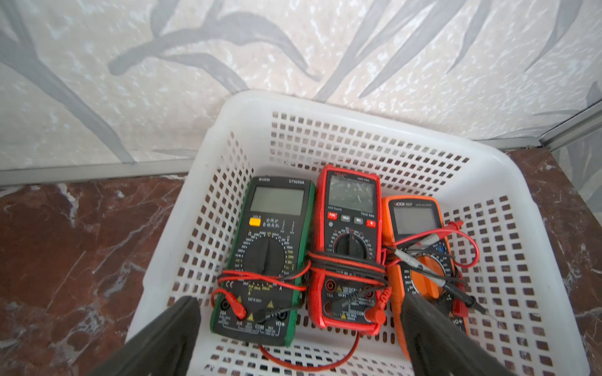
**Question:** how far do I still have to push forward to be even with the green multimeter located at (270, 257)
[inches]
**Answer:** 4.1 inches

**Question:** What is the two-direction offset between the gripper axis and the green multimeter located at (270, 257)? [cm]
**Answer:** left: 3.1 centimetres and down: 7.4 centimetres

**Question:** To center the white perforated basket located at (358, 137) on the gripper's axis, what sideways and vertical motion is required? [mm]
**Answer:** right: 72 millimetres and up: 21 millimetres

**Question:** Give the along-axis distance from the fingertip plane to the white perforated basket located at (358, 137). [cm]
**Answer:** 19.7 centimetres

